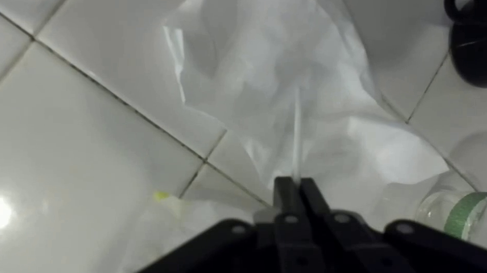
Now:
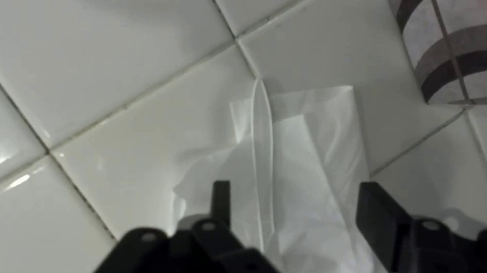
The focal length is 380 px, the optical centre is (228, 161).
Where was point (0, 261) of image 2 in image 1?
[34, 158]
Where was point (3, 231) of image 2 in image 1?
[25, 129]
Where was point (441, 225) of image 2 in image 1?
on the gripper
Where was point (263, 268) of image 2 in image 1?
on the gripper
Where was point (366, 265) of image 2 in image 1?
[359, 54]
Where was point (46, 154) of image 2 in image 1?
[33, 41]
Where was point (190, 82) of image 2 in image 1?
out of view
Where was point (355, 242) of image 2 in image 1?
[341, 34]
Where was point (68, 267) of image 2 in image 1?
[98, 145]
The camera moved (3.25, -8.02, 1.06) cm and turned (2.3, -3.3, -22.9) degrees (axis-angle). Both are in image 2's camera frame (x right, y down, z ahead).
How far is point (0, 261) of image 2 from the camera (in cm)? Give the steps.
In image 1: (34, 158)
Lens distortion: small
Without the rotation = (34, 158) rotated by (-2.3, 3.3, 22.9) degrees = (74, 104)
Disparity in y = 104 - 261 = -157 px
Pixels from centre = 104 - 161 = -57 px
Depth = (focal length * move down - pixels from centre * move ahead) / disparity = (380 * (-8.02) - (-57) * 1.06) / (-157) = (-3047.6 - (-60.42)) / (-157) = -2987.18 / (-157) = 19.0 cm
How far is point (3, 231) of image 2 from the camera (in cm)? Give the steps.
In image 1: (25, 129)
Lens distortion: small
Without the rotation = (25, 129) rotated by (-2.3, 3.3, 22.9) degrees = (77, 75)
Disparity in y = 75 - 231 = -156 px
Pixels from centre = 75 - 161 = -86 px
Depth = (focal length * move down - pixels from centre * move ahead) / disparity = (380 * (-8.02) - (-86) * 1.06) / (-156) = (-3047.6 - (-91.16)) / (-156) = -2956.44 / (-156) = 19.0 cm
